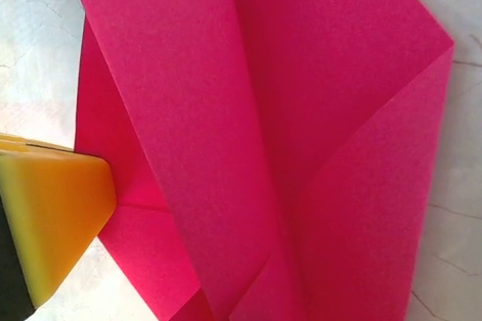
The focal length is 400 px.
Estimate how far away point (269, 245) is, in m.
0.100
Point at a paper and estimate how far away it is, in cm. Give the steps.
Pixel: (262, 95)
Endpoints: (119, 202), (426, 202)
Size in the image = 426 - 119 = 307 px
Actual size: about 8.0 cm
Depth = focal length * actual size / size in the image = 400 * 8.0 / 307 = 10.4 cm
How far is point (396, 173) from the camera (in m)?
0.086
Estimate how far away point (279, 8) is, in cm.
9.4
